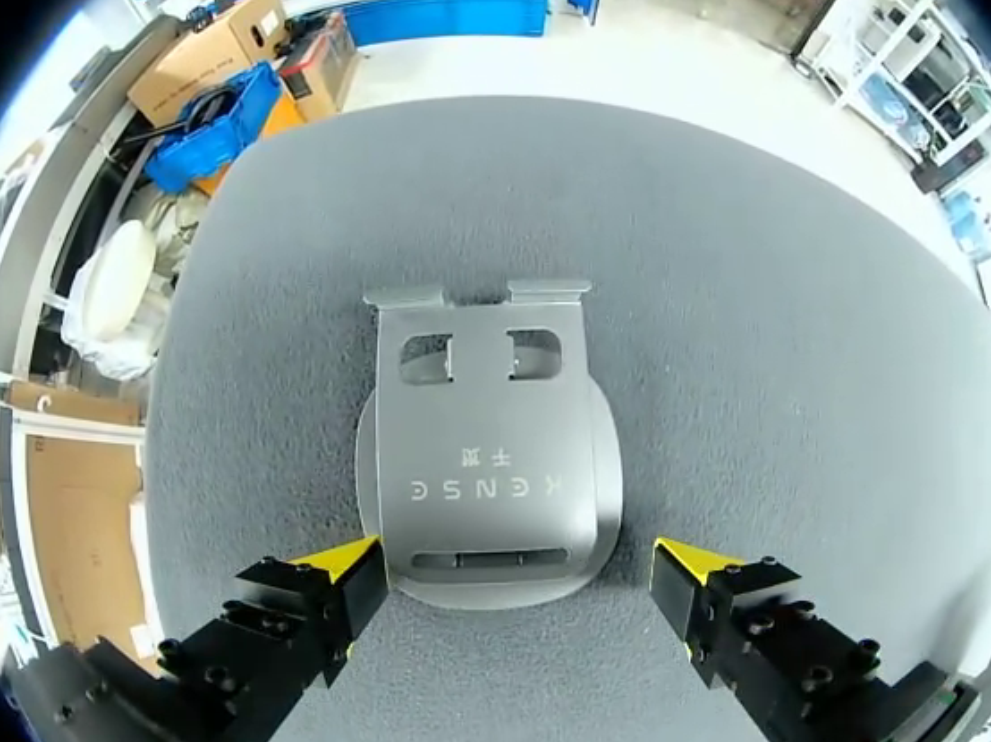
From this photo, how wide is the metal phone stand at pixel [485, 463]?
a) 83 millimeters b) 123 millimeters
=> a
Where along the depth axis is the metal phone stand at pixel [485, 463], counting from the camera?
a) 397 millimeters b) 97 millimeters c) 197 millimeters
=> b
